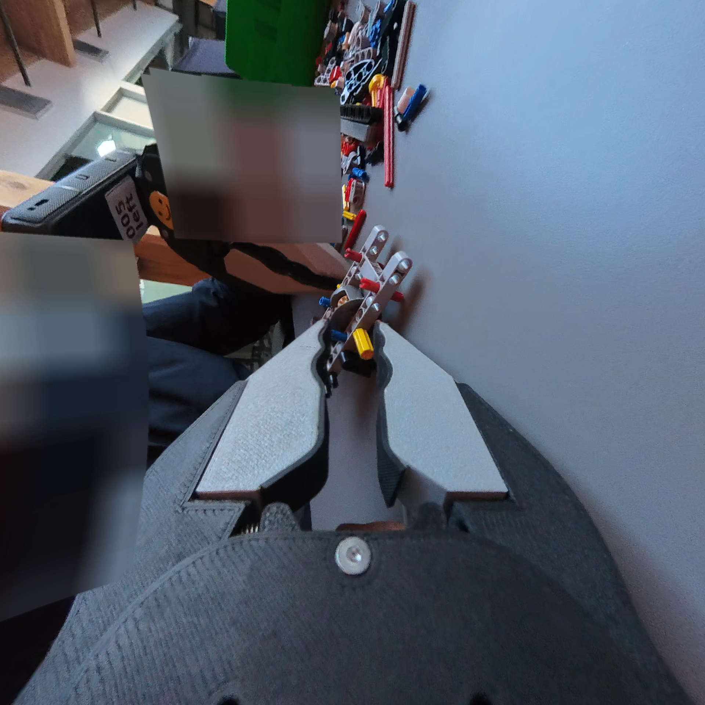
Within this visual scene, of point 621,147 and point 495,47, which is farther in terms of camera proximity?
point 495,47

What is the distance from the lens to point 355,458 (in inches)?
7.35

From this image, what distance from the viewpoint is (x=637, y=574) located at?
60 millimetres

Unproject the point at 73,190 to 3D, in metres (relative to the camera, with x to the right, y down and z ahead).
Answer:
(-0.155, -0.091, 0.165)

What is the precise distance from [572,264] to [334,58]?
1.044 feet

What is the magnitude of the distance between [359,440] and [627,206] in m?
0.16

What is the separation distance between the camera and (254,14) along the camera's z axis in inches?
12.30

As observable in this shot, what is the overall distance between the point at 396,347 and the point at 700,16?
0.10 meters

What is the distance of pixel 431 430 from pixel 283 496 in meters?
0.04

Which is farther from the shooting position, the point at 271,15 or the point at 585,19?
the point at 271,15

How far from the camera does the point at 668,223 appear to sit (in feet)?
0.20

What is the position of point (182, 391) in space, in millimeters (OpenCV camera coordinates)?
(-211, 49, 368)

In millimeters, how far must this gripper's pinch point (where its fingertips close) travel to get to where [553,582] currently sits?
122

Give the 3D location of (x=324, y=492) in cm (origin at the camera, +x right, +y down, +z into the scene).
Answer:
(-2.2, 11.2, 23.5)

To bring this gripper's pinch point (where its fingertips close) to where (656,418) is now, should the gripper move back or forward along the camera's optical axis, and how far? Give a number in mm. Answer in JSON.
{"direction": "back", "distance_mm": 93}

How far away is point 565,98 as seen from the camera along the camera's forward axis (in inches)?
3.19

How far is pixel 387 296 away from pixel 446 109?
0.08 m

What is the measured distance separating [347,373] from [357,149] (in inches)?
6.18

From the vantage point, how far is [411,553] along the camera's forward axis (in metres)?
0.05

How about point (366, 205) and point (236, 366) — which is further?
point (236, 366)

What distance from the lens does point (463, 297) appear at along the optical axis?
111mm

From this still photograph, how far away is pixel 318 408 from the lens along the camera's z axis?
85 mm

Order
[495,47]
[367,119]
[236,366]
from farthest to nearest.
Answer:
1. [236,366]
2. [367,119]
3. [495,47]

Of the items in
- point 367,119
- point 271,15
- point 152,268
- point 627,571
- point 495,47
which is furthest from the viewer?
point 152,268

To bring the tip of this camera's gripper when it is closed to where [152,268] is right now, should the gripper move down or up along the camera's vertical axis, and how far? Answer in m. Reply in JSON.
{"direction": "up", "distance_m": 0.249}

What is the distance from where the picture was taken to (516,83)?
96 millimetres

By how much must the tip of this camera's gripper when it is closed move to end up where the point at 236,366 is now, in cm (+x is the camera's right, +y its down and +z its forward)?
(-18.2, 3.6, 31.4)
